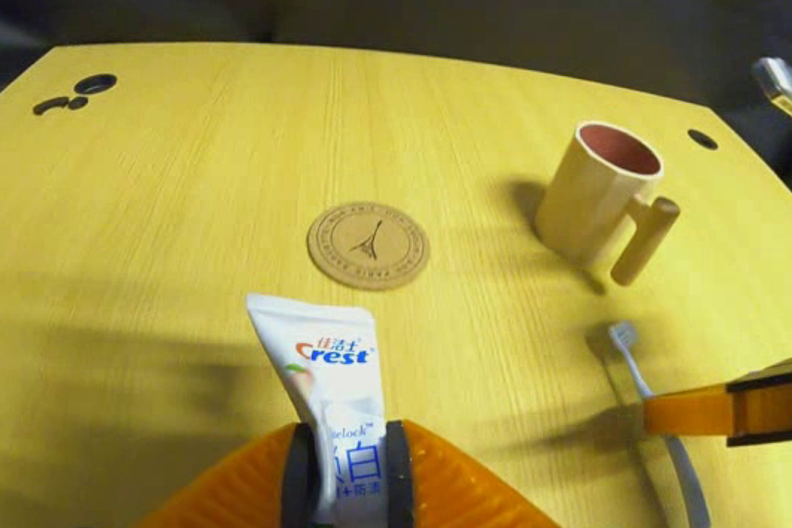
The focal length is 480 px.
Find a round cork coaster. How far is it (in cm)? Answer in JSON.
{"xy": [364, 236], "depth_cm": 36.4}
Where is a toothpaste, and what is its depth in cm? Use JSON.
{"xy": [318, 336], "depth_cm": 13.7}
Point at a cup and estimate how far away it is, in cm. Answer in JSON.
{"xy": [610, 172], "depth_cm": 29.6}
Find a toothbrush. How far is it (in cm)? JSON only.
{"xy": [624, 333], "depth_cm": 31.0}
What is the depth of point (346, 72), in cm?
56.6
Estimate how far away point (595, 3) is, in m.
0.50
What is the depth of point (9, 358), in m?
0.24
